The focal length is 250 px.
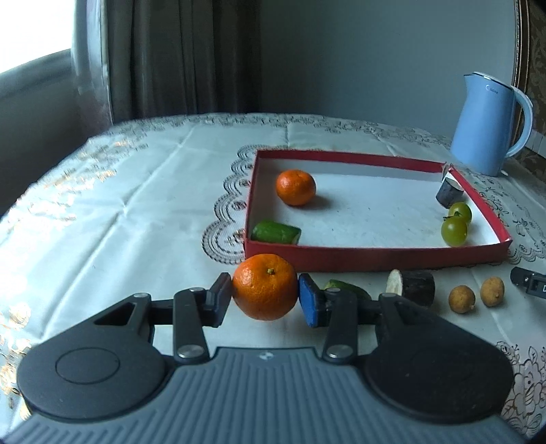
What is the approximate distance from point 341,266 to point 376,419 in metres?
0.173

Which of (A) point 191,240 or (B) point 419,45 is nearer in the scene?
(A) point 191,240

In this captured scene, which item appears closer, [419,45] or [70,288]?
[70,288]

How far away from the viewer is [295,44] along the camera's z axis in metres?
1.023

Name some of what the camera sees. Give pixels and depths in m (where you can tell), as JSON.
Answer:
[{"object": "orange mandarin", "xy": [264, 286], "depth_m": 0.129}, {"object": "blue kettle", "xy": [486, 124]}, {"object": "dark-skinned stub", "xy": [411, 285], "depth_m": 0.162}, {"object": "dark stub", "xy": [449, 194], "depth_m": 0.282}]

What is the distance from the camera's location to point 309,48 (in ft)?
3.323

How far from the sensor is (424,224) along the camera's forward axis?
10.43 inches

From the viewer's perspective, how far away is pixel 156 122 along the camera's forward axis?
564mm

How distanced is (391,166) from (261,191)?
0.200 meters

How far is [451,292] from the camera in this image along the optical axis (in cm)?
17.2

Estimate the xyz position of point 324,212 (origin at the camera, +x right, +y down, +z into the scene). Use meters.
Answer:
(0.064, -0.005, 0.278)

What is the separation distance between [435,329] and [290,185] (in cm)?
22.3

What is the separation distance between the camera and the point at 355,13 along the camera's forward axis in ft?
2.755

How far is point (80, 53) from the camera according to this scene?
48.5cm

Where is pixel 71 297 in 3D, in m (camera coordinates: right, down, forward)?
(-0.178, 0.073, 0.172)

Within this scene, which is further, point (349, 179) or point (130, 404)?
point (349, 179)

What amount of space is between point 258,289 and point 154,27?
2.695 feet

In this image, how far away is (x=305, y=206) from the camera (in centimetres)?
28.7
